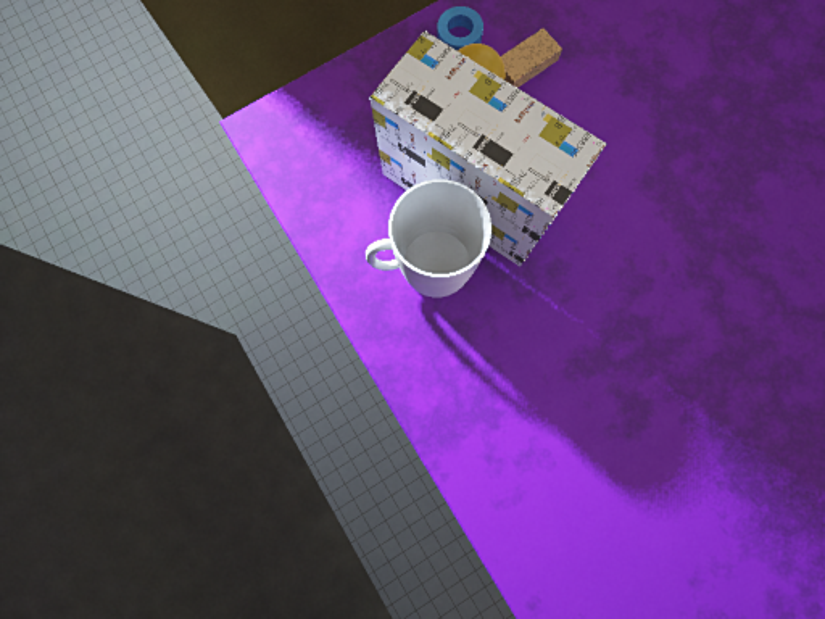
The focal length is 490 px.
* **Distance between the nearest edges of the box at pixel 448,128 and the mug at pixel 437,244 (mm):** 6
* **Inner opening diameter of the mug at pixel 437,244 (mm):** 89
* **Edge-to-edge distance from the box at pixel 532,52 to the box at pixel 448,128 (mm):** 95
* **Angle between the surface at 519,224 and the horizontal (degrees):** 90
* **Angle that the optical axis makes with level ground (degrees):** 79
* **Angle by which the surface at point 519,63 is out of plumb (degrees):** 89
